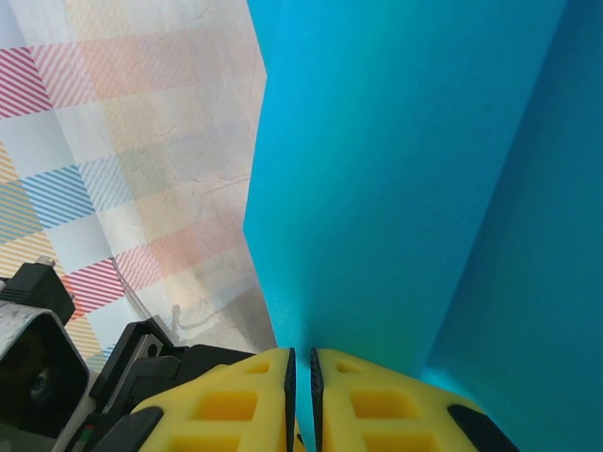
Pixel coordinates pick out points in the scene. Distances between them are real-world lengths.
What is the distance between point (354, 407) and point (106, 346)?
765 millimetres

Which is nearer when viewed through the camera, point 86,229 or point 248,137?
point 248,137

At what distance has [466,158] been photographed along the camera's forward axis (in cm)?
6.4

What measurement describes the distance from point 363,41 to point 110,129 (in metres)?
0.26

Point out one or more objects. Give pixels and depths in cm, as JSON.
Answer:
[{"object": "paper", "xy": [405, 188], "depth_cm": 7.4}]

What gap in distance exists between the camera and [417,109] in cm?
6.6

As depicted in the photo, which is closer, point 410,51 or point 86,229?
point 410,51

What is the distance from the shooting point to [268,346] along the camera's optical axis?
0.591ft

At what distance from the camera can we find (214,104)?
0.426ft

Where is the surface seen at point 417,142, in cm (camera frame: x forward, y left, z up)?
(6.9, -2.2, 1.6)

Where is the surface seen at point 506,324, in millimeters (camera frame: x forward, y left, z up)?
(69, -39, -18)

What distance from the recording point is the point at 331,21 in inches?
2.83

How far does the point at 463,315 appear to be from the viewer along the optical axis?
0.08 metres

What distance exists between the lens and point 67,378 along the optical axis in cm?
11.3

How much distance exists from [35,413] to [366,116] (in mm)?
116

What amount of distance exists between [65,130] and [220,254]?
0.44m

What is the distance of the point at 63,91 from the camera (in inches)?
15.23

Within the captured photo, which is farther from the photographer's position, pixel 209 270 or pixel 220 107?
pixel 209 270
